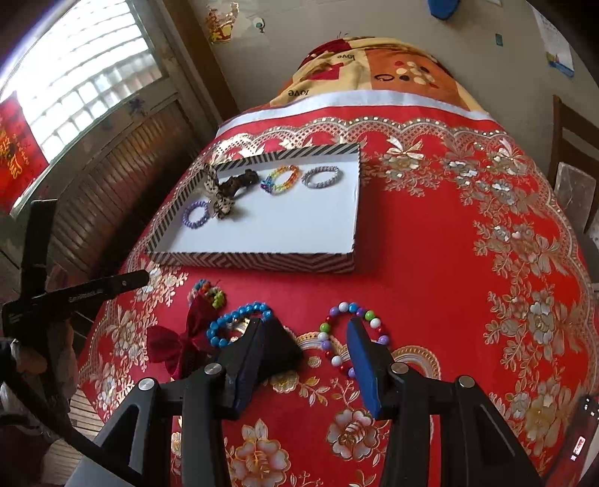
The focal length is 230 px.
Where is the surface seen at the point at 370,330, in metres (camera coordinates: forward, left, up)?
(0.202, -0.064, -0.060)

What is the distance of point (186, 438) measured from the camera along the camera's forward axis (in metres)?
0.043

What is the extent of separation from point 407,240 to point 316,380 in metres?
0.181

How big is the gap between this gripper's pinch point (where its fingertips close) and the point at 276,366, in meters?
0.086

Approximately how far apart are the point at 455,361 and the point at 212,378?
198 mm

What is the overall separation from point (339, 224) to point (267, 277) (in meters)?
0.111

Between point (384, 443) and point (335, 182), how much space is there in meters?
0.337

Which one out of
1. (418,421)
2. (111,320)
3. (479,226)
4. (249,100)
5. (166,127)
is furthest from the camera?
(249,100)

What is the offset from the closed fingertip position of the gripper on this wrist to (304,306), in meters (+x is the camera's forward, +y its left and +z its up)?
(0.107, -0.002, -0.006)

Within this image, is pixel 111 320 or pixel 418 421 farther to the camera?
pixel 111 320

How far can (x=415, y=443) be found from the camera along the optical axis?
0.137 feet

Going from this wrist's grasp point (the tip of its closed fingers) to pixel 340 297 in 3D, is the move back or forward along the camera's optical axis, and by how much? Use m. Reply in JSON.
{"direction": "forward", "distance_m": 0.102}

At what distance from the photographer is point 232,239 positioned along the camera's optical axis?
32.4cm

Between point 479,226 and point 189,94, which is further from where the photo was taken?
point 189,94

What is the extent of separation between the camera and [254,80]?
0.661 metres

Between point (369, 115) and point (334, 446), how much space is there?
0.523 m

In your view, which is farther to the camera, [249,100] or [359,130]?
[249,100]

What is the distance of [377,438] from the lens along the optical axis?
0.480ft

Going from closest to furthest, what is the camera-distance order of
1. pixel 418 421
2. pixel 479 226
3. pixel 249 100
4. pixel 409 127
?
1. pixel 418 421
2. pixel 479 226
3. pixel 409 127
4. pixel 249 100

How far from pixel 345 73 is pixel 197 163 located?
0.453m

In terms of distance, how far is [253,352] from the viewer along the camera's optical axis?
0.092 m

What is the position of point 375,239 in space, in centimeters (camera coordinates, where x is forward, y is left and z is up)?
(25.9, -8.6, 3.1)

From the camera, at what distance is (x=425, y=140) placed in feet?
1.114

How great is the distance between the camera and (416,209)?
0.270 m

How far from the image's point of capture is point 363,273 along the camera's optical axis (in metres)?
0.240

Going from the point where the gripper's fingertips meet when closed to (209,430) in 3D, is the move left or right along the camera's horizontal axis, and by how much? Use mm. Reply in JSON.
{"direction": "left", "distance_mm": 26}

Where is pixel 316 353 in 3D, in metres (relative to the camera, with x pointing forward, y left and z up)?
(0.205, -0.014, -0.082)
